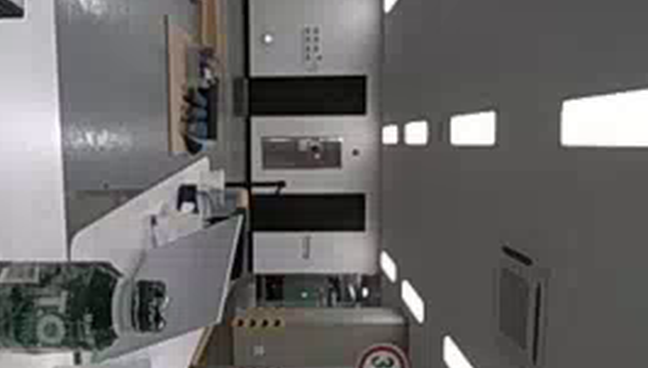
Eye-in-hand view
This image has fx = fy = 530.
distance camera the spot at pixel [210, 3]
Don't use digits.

five hundred seventy-eight centimetres

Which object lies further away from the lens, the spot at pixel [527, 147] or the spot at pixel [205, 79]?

the spot at pixel [205, 79]

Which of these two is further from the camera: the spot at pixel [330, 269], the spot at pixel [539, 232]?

the spot at pixel [330, 269]

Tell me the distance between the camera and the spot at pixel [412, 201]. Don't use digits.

eight hundred sixteen centimetres

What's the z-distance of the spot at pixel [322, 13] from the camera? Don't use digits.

one thousand ninety-one centimetres

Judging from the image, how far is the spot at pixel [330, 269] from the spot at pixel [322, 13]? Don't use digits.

five hundred thirty-two centimetres

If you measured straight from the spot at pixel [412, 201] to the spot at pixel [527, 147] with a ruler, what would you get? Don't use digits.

four hundred five centimetres

